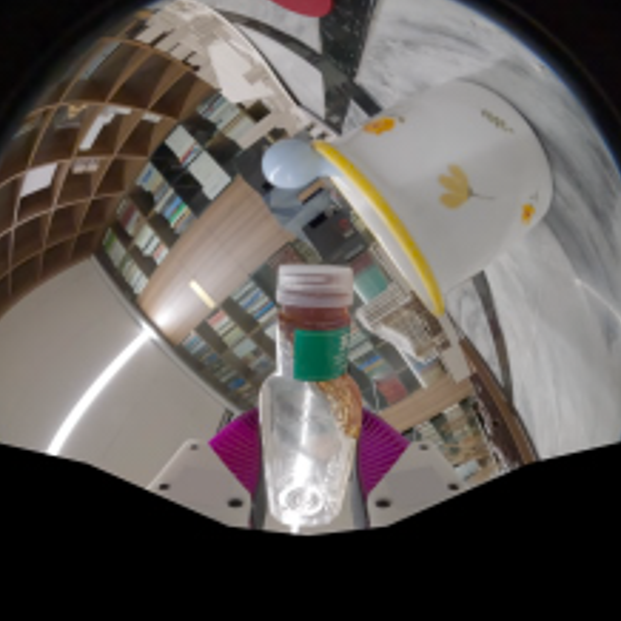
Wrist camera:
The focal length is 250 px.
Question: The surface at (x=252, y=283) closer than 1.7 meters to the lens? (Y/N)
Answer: N

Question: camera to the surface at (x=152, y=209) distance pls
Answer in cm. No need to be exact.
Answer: 219

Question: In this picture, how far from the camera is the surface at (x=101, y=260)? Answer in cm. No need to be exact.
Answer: 229

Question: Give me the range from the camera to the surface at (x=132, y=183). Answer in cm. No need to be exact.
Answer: 186

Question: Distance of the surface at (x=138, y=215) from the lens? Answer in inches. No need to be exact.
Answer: 80

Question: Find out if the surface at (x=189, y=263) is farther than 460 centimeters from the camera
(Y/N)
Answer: N

